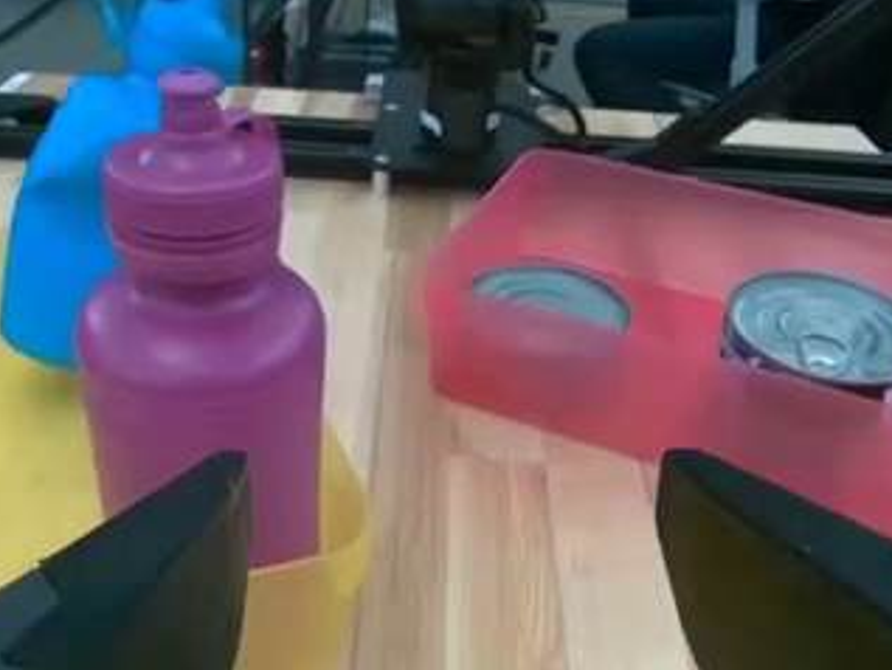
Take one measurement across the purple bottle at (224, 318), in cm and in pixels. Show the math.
True span ≈ 6.7 cm
Edge pixels: (80, 318), (322, 318)
Span in the image = 322 - 80 = 242 px
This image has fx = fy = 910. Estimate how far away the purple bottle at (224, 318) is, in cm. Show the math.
Depth = focal length * true span / span in the image = 910 * 6.7 / 242 = 25.2 cm
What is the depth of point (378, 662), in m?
0.325
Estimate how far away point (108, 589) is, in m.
0.070
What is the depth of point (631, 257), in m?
0.555
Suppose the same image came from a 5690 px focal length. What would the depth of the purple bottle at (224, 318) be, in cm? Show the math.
Depth = focal length * true span / span in the image = 5690 * 6.7 / 242 = 157.5 cm
